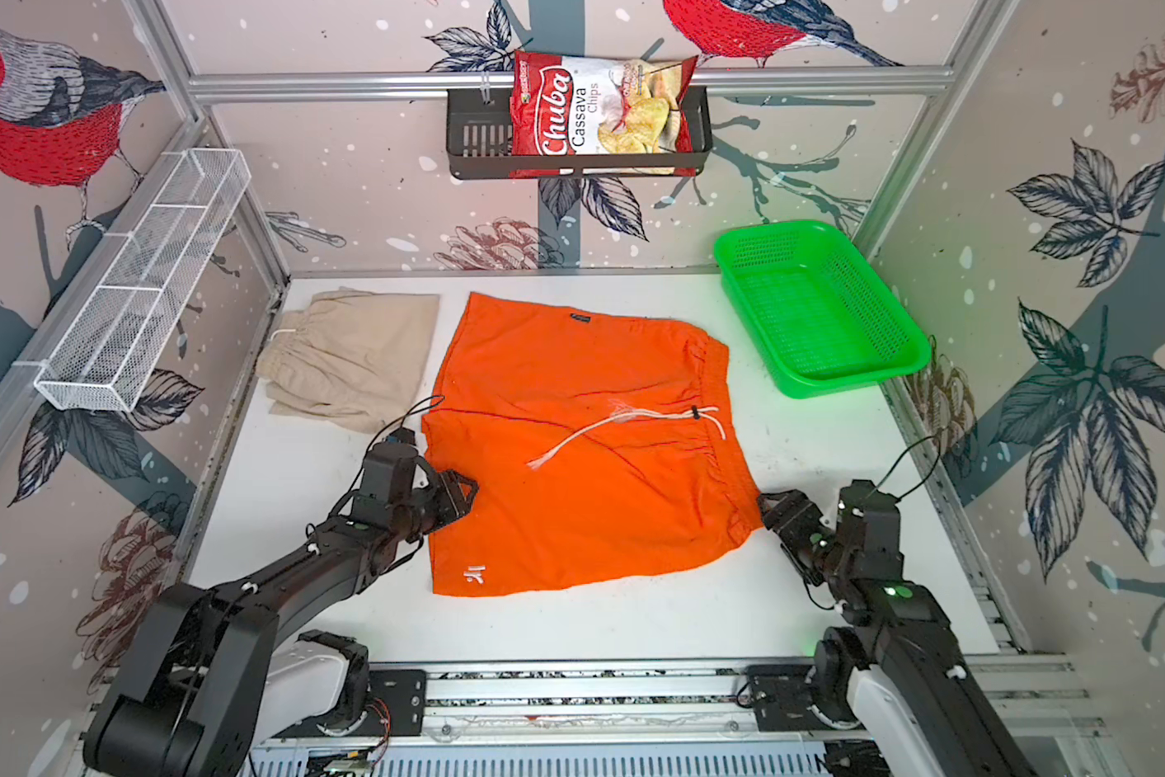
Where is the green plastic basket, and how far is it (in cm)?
(795, 289), 121.0 cm
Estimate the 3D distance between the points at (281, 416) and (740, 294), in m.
0.826
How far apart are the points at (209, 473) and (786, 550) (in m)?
0.908
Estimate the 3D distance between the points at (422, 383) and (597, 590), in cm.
45.0
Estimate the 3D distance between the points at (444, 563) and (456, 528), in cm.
5.5
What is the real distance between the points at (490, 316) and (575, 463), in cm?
34.7
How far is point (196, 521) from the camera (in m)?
0.959
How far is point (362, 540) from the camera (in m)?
0.644
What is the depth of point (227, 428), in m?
1.066
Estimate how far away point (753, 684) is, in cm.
75.6
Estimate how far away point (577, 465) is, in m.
0.948
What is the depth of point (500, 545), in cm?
88.1
